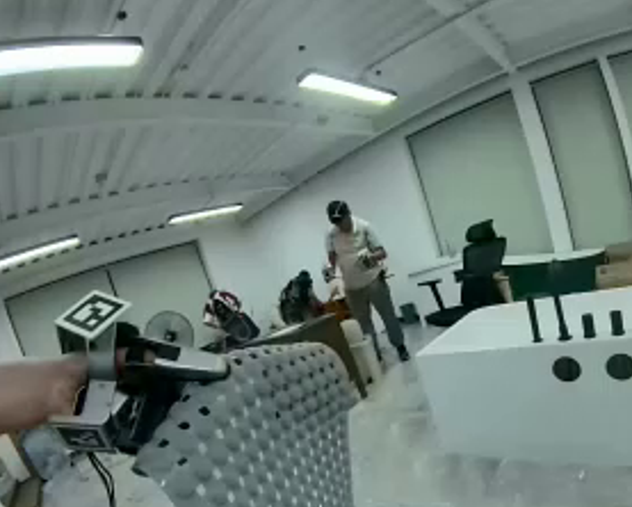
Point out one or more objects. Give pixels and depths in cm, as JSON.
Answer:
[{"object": "mat", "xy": [249, 453], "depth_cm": 31.5}, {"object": "bathtub", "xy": [614, 368], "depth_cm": 84.2}]

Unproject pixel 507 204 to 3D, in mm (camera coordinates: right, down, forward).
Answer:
(2317, -719, 3960)

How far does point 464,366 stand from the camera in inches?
51.45

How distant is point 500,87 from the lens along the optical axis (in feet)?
12.42

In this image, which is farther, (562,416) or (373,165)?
(373,165)

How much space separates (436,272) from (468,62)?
257.5cm

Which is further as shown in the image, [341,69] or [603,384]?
[341,69]

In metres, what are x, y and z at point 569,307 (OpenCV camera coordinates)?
(1.182, 0.198, 1.339)

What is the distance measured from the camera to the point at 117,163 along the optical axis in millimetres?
3729

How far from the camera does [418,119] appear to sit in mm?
4608

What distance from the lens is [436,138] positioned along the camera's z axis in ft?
14.88

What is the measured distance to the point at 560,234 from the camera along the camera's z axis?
11.302 ft

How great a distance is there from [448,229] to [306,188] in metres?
2.60

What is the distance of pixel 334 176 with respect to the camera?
5.73m

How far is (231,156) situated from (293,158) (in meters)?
1.13

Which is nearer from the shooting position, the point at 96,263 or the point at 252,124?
the point at 252,124

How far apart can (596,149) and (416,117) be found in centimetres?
232.8

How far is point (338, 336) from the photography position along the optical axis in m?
2.68
